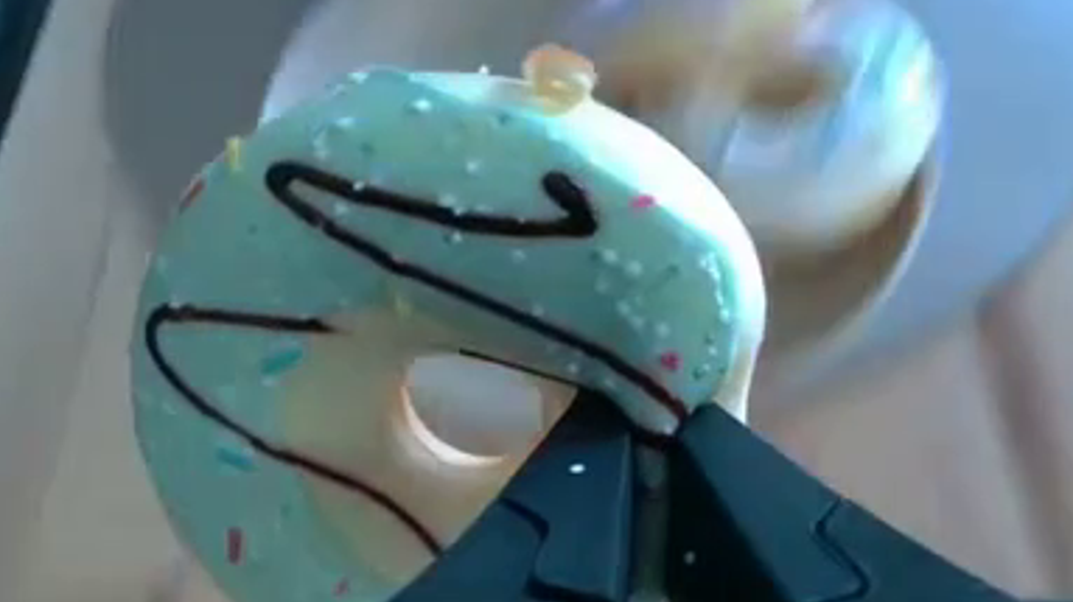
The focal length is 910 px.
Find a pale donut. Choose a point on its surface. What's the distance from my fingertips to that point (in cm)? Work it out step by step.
Where the fingertips would meet: at (653, 423), depth ≈ 10.9 cm
Pale donut: at (446, 217), depth ≈ 9.6 cm
Ahead = object depth − fingertip depth = 9.6 − 10.9 = -1.3 cm
Right of the fingertips ≈ -2.3 cm
Down from the fingertips ≈ -2.4 cm
Total distance = √(ahead² + right² + down²) = √((-1.3)² + (-2.3)² + (-2.4)²) = 3.6 cm
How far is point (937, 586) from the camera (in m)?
0.06
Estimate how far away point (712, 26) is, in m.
0.24
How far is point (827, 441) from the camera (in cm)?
24.6
